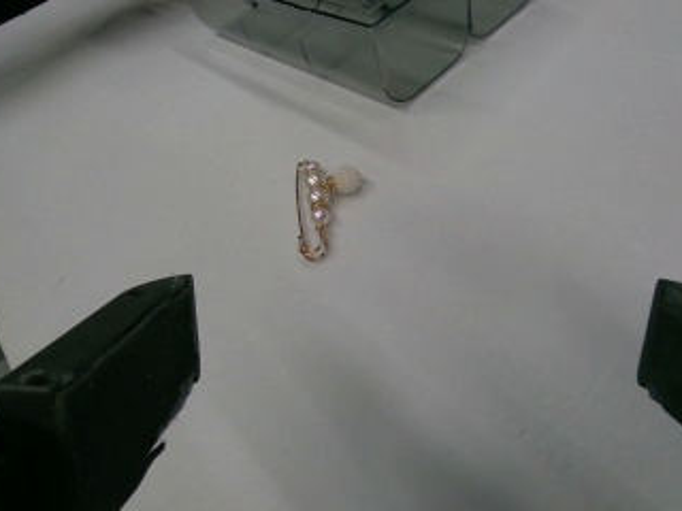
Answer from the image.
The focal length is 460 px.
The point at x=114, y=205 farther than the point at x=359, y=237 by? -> 6.0cm, approximately.
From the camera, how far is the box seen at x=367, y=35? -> Roughly 18.7cm from the viewpoint.
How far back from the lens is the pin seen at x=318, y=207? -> It's roughly 19.1cm from the lens.
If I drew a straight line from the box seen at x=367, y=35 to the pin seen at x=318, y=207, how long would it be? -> About 7.3cm apart.
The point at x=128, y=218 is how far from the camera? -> The depth is 23.4cm.
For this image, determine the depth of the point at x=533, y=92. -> Around 20.1cm.
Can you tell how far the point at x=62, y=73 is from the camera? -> It's 36.7cm away.
